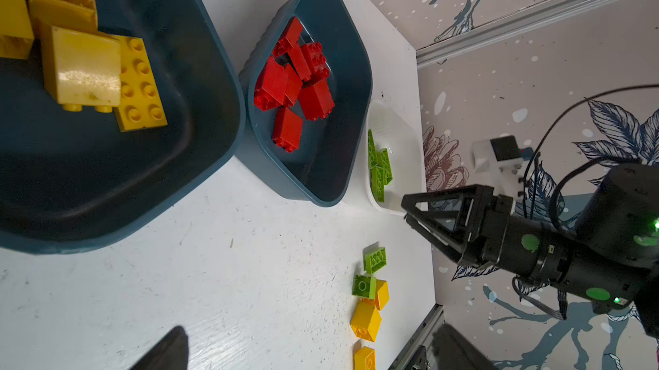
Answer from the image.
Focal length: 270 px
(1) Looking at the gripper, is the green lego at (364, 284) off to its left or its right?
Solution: right
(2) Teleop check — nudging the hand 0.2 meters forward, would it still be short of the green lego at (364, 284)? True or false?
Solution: true
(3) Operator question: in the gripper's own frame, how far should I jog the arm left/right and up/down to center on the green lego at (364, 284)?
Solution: right 0.090 meters, then down 0.246 meters
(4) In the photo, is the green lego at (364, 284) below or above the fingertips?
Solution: above
